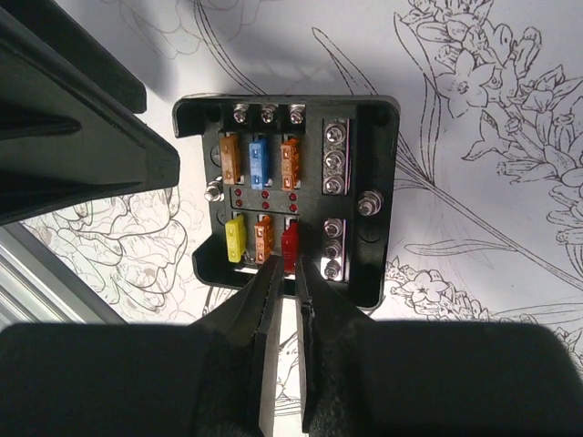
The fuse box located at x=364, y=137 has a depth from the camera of five inches.
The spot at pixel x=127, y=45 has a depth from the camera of seven inches.
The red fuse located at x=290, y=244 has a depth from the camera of six inches.
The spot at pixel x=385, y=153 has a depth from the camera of five inches.
